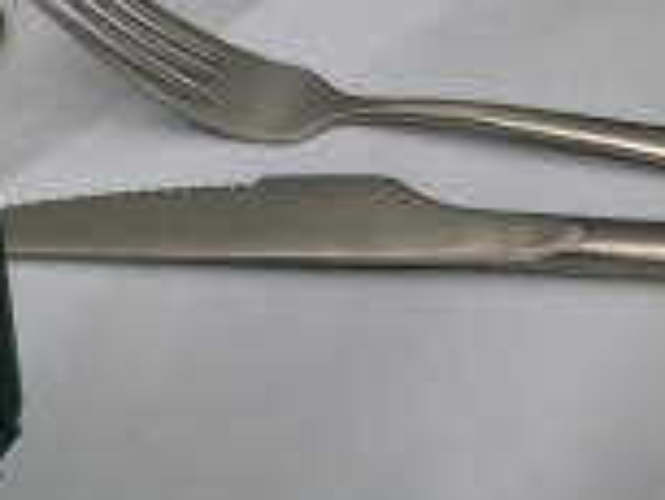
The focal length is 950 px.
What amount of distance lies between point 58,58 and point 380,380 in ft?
0.336

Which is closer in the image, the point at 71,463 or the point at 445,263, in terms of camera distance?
the point at 71,463

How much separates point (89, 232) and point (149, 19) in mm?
51

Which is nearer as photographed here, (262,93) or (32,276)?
(32,276)

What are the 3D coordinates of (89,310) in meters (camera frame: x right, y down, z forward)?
(-0.041, 0.010, 0.165)

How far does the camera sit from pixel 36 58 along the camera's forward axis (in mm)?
204

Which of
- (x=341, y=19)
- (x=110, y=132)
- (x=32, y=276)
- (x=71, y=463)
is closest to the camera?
(x=71, y=463)

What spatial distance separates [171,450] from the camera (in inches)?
5.92

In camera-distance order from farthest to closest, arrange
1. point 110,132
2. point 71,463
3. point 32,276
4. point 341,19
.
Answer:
point 341,19 → point 110,132 → point 32,276 → point 71,463

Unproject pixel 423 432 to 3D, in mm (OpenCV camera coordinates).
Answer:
(15, 29, 153)

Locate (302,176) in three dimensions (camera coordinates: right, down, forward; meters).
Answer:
(-0.006, -0.014, 0.183)

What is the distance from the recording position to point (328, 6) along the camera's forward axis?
0.218 meters

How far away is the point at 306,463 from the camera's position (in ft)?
0.491

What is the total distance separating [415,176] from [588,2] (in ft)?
0.243

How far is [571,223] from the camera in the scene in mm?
174

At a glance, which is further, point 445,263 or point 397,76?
point 397,76

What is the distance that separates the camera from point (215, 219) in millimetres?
176

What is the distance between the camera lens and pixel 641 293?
170mm

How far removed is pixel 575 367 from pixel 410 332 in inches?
1.13

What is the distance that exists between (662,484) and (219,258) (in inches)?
3.27

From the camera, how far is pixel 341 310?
0.166 meters

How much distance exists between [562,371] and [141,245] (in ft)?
0.253

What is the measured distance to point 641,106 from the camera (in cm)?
20.0
